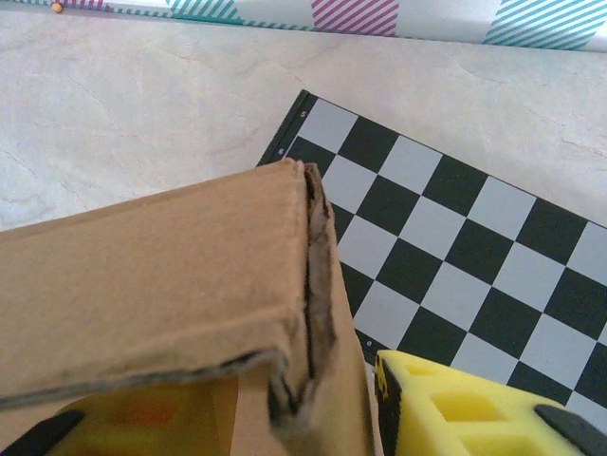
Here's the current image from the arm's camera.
Moving forward 10 centimeters along where it's aimed, does the hand stay short of the black-and-grey checkered board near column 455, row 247? Return a boolean.
True

What direction, left or right, puts the gripper in line with the black-and-grey checkered board?
right

